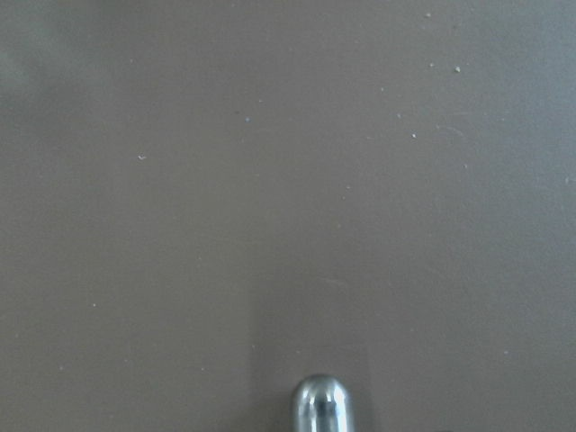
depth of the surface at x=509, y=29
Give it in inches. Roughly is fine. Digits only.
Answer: 8
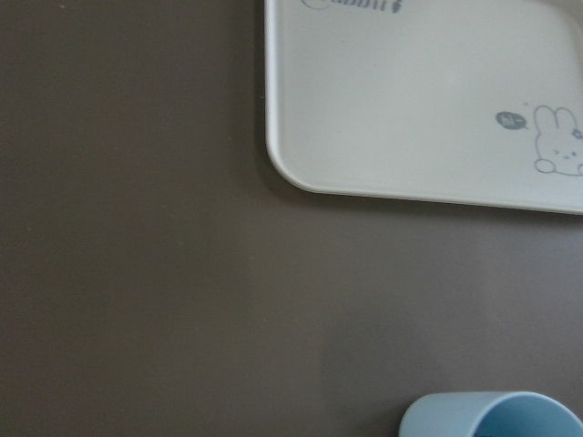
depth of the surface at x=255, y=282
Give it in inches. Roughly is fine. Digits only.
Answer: 11
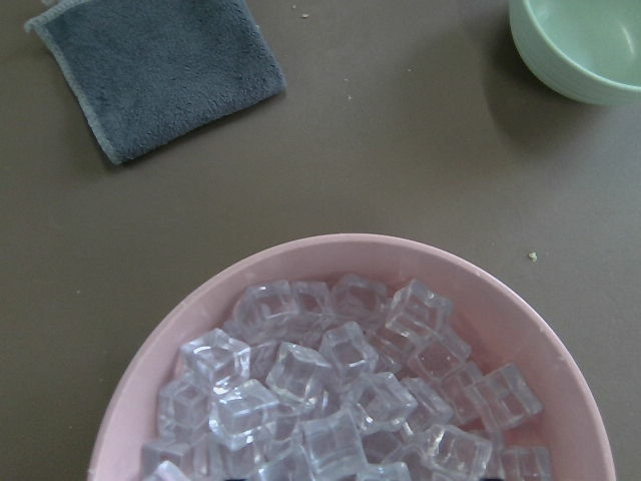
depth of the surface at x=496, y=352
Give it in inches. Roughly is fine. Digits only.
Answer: 9
